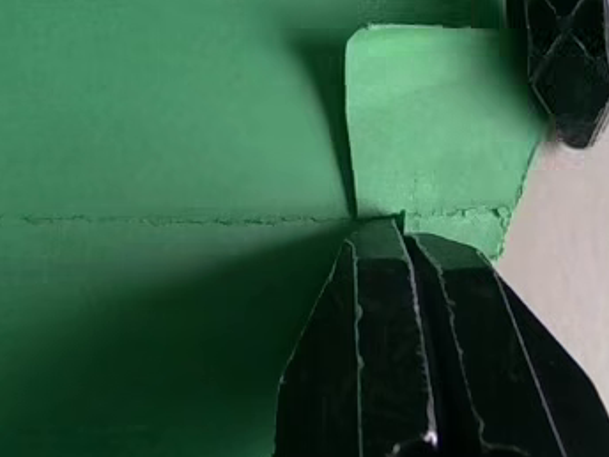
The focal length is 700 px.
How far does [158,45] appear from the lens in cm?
9.7

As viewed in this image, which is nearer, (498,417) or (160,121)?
(498,417)

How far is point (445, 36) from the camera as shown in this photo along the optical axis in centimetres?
11.8

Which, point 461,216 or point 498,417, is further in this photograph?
point 461,216

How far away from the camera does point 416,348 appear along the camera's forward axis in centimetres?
6.8

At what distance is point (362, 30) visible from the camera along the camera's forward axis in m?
0.110

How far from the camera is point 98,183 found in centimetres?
8.9

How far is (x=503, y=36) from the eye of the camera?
0.125 meters

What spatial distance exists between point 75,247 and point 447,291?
0.045 meters

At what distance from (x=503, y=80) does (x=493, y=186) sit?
0.069ft

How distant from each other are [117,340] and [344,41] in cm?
5.9

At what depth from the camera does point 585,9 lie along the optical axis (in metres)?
0.110

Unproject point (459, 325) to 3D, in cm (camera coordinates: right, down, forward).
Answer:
(1.6, 1.0, 7.1)

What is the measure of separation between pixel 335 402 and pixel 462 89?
72mm

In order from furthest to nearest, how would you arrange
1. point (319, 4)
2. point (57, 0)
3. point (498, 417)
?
point (319, 4)
point (57, 0)
point (498, 417)

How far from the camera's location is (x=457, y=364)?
0.219 feet

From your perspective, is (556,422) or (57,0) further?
(57,0)

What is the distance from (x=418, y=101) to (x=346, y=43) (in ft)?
0.051

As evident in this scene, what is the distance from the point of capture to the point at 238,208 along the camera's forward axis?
3.83 inches

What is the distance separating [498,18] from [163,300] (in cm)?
9.0

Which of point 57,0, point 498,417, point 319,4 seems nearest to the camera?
point 498,417

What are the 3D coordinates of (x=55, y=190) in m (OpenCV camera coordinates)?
(-0.030, -0.005, 0.086)

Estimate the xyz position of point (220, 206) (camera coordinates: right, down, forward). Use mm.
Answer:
(-11, -3, 96)
